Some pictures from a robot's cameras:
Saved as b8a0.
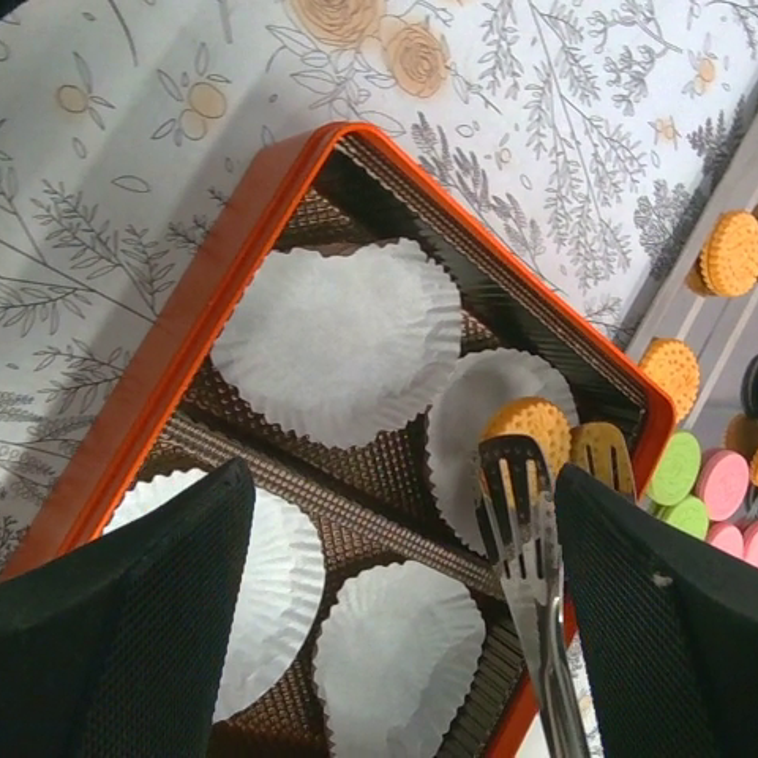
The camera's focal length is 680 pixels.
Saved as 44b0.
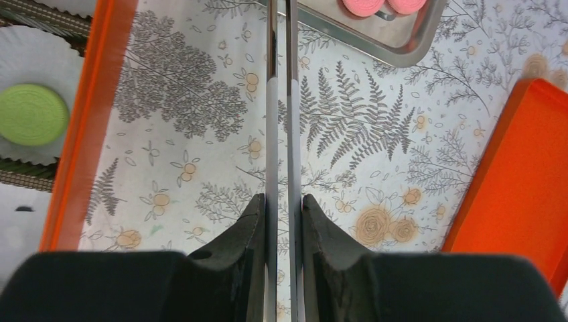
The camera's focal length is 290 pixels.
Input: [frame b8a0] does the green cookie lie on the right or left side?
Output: right
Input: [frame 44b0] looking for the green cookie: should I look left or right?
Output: left
